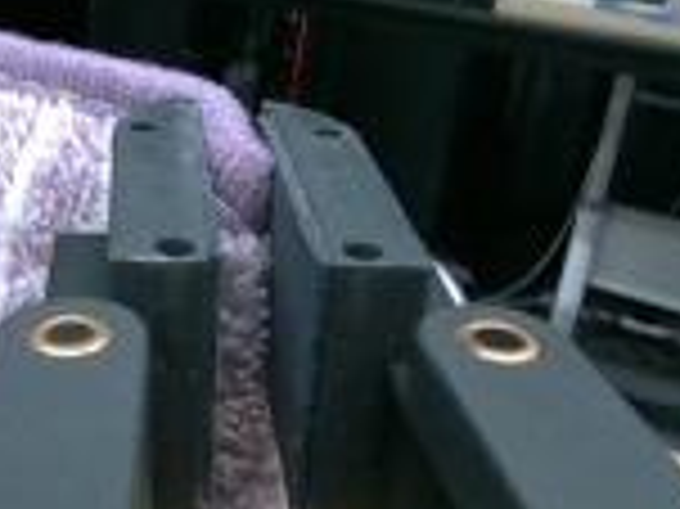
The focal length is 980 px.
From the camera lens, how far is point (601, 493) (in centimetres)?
6.2

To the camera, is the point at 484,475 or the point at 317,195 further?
the point at 317,195

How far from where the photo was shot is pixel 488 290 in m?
2.223

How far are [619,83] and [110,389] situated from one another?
64.96 inches

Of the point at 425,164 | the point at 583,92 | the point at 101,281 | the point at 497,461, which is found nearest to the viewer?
the point at 497,461

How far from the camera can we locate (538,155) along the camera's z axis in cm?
210.6

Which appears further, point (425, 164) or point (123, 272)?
point (425, 164)

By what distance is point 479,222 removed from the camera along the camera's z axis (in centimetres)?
219.4

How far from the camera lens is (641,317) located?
2.196m

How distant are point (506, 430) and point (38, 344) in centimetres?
3.1

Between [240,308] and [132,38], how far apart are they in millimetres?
1571

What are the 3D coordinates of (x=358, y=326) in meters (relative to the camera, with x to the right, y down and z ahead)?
(0.001, 0.006, 0.081)

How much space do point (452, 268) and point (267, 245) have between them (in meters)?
2.157

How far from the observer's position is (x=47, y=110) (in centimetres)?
13.3

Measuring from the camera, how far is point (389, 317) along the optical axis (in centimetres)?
8.1

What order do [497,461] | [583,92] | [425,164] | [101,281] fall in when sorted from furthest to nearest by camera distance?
[583,92], [425,164], [101,281], [497,461]

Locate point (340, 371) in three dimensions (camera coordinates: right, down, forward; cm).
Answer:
(0.0, 0.9, 8.2)

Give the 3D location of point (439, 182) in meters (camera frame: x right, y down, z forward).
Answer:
(0.158, -0.123, 1.695)

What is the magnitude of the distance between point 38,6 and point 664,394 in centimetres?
134.4

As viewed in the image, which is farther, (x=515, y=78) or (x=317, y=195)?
(x=515, y=78)

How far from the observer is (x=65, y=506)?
0.053 metres

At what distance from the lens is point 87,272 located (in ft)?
0.278

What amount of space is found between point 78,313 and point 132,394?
1.1 centimetres
